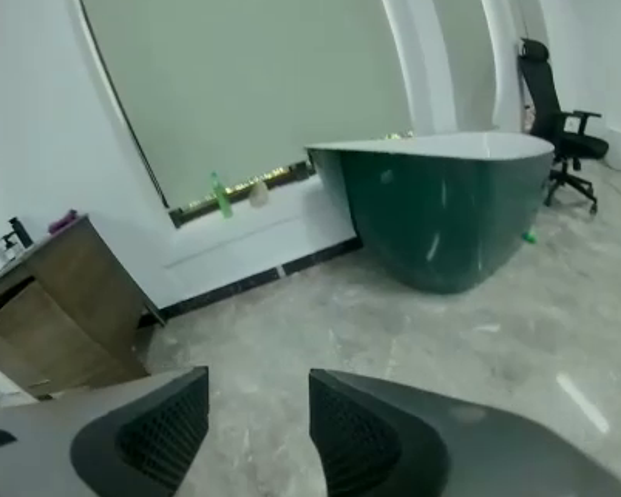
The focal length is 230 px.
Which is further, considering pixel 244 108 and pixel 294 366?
pixel 244 108

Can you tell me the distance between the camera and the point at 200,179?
3.680 feet

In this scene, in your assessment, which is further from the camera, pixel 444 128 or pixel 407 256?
pixel 444 128

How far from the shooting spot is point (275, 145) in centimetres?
119.7

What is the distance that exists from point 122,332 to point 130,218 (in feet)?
1.809

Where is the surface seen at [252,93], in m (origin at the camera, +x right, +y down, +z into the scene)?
(-0.254, -0.787, 1.037)

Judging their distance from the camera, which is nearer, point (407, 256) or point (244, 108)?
point (407, 256)

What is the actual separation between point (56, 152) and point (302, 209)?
4.093 feet

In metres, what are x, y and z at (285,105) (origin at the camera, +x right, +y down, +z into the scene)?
(-0.103, -0.746, 1.123)

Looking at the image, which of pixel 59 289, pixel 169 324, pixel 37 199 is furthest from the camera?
pixel 169 324

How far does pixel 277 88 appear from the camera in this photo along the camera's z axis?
1.071m

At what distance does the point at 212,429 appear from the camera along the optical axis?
640 mm

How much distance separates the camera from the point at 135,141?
913 mm

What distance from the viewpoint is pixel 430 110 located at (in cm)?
128.3

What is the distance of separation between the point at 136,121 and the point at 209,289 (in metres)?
0.992

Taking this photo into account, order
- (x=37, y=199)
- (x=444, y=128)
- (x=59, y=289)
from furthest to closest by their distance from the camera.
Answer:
1. (x=444, y=128)
2. (x=37, y=199)
3. (x=59, y=289)

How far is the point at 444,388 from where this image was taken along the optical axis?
67.5 cm

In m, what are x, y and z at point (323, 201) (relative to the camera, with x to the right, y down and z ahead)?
(0.072, -0.245, 1.231)

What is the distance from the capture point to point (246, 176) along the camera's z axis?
47.58 inches

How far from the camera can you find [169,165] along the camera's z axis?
102.8 cm

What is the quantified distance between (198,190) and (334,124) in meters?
0.840

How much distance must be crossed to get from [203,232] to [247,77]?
817mm

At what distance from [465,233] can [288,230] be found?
803mm
